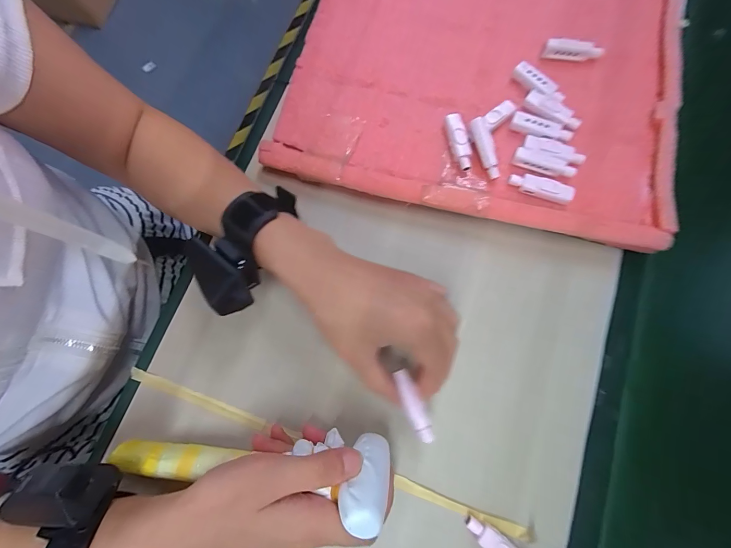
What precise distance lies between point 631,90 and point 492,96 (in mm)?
142

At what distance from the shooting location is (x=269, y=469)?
0.656ft

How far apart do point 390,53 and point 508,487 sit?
43.1cm

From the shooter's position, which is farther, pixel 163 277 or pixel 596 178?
pixel 163 277

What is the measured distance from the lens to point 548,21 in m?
0.345

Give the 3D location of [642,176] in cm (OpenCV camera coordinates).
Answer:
(26.1, -9.2, 30.6)

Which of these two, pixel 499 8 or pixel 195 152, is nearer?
pixel 195 152

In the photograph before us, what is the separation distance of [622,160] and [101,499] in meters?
0.504

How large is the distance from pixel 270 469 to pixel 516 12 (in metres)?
0.483

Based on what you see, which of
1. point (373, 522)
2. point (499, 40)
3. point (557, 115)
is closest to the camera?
point (373, 522)

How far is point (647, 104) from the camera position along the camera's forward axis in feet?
1.068

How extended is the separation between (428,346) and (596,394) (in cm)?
18.2

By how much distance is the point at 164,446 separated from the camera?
9.90 inches

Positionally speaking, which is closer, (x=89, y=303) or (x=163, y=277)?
(x=89, y=303)

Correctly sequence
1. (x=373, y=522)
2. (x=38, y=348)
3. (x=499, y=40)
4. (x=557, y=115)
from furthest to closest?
(x=499, y=40)
(x=557, y=115)
(x=38, y=348)
(x=373, y=522)

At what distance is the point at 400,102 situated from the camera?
328 millimetres

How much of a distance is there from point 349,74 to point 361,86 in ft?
0.066

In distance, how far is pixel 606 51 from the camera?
0.337 m

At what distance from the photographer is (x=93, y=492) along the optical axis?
0.197 meters

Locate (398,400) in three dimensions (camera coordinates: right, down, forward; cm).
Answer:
(2.5, 9.7, 25.0)

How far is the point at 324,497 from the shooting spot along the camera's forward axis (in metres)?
0.213

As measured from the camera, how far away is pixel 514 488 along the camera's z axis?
27.1cm

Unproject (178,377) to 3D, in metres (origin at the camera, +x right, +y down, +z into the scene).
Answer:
(-0.164, 0.091, 0.281)
